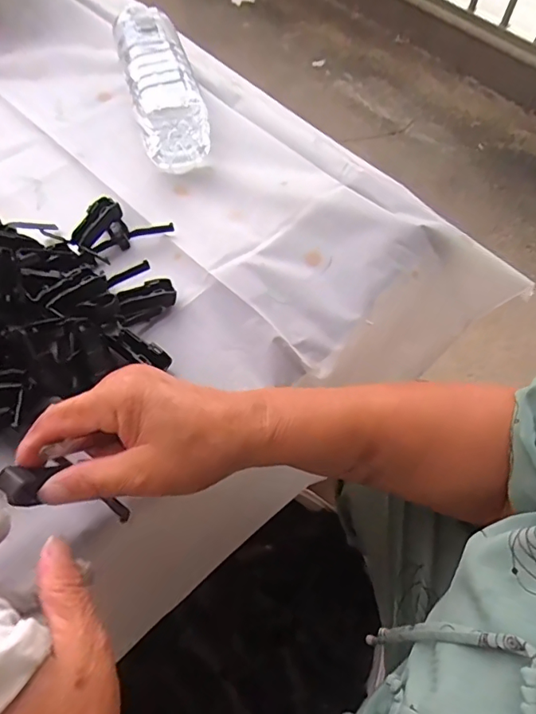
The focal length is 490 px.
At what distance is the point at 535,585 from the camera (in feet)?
0.710

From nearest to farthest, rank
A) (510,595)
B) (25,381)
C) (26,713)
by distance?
(26,713) → (510,595) → (25,381)

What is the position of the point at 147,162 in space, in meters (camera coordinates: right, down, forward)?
(-0.107, -0.173, 0.456)

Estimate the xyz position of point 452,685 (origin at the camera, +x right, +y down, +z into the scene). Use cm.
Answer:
(8.5, 15.2, 21.0)

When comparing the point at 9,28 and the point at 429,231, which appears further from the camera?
the point at 9,28

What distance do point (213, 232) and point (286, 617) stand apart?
35.0cm

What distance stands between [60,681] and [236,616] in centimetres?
25.7

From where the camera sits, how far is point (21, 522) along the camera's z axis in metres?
0.273

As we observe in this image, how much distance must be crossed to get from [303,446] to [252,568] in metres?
0.243

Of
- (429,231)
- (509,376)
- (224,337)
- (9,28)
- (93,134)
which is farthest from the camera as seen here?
(509,376)

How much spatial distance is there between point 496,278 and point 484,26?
1577 mm

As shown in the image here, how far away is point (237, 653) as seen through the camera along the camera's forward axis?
0.409 meters

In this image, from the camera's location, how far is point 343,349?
36.6cm

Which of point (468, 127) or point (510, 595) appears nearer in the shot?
point (510, 595)

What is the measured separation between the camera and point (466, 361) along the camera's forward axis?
3.222ft

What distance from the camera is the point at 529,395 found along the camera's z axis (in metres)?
0.283

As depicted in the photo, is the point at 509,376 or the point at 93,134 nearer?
the point at 93,134

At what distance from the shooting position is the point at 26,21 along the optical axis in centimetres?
59.9

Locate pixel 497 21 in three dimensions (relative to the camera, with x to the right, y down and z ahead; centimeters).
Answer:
(70.7, -102.8, 153.5)

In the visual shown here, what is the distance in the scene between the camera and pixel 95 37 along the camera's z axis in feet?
1.909

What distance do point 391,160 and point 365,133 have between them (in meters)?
0.106

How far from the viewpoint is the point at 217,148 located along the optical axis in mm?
474

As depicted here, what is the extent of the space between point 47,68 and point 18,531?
1.619ft
